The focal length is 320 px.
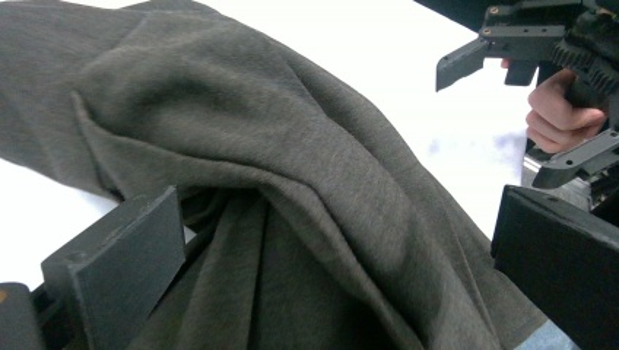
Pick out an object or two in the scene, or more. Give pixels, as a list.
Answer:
- cloth (292, 181)

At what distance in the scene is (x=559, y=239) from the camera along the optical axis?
6.9cm

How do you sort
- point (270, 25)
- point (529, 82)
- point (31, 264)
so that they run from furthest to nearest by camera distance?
point (270, 25) → point (529, 82) → point (31, 264)

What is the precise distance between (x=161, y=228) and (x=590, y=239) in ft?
0.30

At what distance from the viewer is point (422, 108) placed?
321 mm

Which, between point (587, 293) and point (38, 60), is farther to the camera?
point (38, 60)

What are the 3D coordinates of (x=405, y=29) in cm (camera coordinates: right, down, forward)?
(11.3, -17.2, 37.2)

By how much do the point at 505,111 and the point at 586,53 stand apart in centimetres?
16.0

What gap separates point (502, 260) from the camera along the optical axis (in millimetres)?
86

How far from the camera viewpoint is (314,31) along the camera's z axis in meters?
0.34

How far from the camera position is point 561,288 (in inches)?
2.72

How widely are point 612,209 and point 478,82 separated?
0.712ft

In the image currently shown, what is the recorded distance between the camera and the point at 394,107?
1.028 feet

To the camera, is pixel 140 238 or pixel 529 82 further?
pixel 529 82

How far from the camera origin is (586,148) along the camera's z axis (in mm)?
165

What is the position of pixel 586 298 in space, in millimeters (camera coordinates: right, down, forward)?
(56, 25, 64)

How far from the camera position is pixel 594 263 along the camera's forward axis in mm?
62

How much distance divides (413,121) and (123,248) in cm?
29.2
